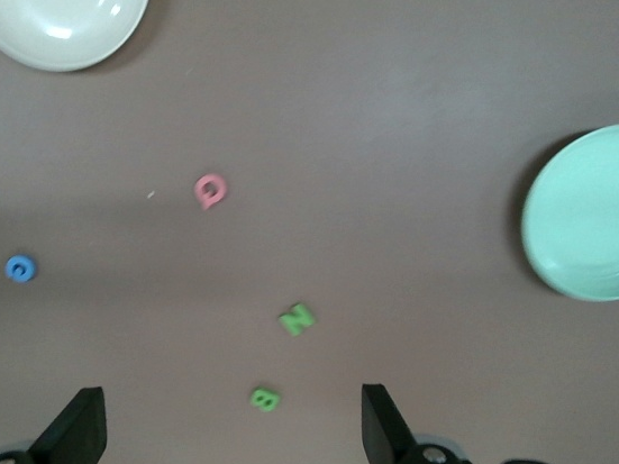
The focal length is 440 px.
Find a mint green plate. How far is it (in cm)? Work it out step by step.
Pixel: (570, 219)
Opposite edges: (570, 145), (570, 296)
Apparent span = 296 − 145 = 151 px
Actual span ≈ 17.2 cm
Depth = focal length × actual span ÷ apparent span = 440 × 17.2 ÷ 151 = 50.1 cm
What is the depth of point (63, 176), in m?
0.502
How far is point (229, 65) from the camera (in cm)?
47.7
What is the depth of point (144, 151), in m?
0.496
